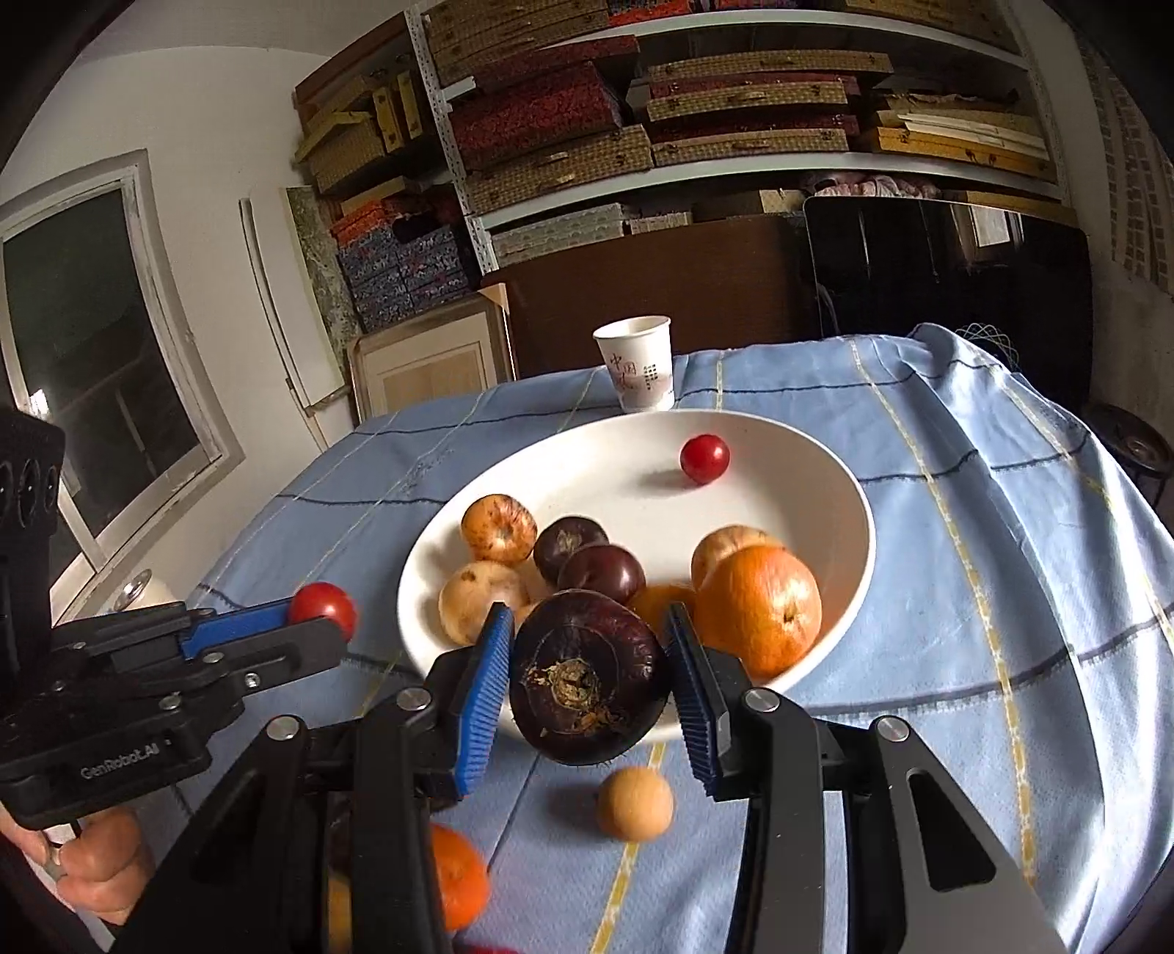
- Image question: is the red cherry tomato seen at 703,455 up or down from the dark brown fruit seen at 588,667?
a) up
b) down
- a)
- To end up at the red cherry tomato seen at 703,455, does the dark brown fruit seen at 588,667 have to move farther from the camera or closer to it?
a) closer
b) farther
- b)
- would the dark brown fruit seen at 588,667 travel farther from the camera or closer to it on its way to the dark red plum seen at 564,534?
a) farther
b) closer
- a)
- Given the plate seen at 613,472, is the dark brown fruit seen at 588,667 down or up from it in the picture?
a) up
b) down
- b)
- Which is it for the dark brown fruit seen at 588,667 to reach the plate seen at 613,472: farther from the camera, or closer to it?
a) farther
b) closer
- a)
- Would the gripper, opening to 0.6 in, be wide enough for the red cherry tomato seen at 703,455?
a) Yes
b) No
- b)
